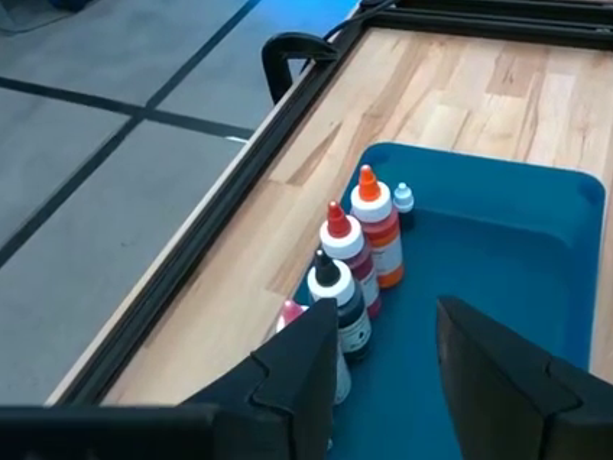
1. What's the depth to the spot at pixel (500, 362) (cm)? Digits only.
6.9
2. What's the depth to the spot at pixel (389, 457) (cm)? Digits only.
30.2
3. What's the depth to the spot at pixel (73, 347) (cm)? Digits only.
148.5
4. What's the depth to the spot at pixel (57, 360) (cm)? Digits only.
146.7
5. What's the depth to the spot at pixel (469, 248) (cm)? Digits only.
39.0
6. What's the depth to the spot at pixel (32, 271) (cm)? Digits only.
173.1
